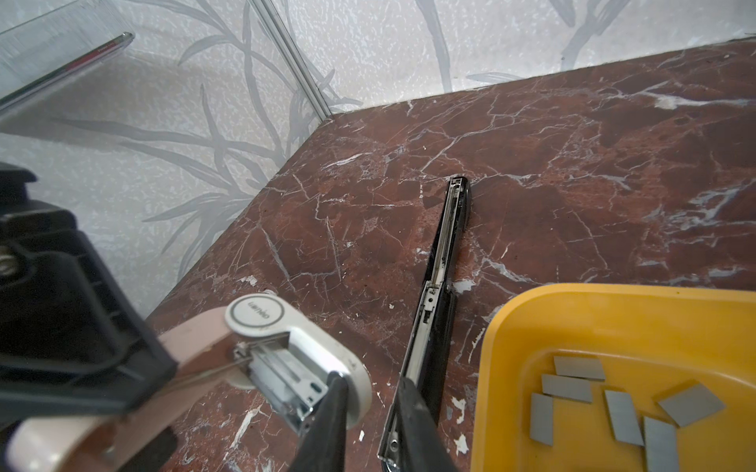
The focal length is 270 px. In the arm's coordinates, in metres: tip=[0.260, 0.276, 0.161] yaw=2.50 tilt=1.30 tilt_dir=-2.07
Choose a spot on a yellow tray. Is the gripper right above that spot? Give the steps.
Yellow tray: at (667, 336)
Going straight down, the gripper lands at: (365, 390)
Gap right in the image ≈ 0.139 m
Gap up in the image ≈ 0.041 m
Image right, in the arm's axes = (cos(yaw), sin(yaw)) = (cos(2.50), sin(2.50)) = (-0.801, 0.598)
Image up, in the arm's axes = (-sin(yaw), cos(yaw)) = (-0.598, -0.801)
Move = gap right × image right + gap up × image up = 0.139 × (-0.801, 0.598) + 0.041 × (-0.598, -0.801) = (-0.136, 0.050) m
Target = tip + move = (0.260, 0.276) + (-0.136, 0.050) = (0.124, 0.326) m
Length of the move = √((-0.136)² + 0.050²) = 0.145 m
Lined up (within 0.02 m)? 0.145 ≥ 0.02, so no
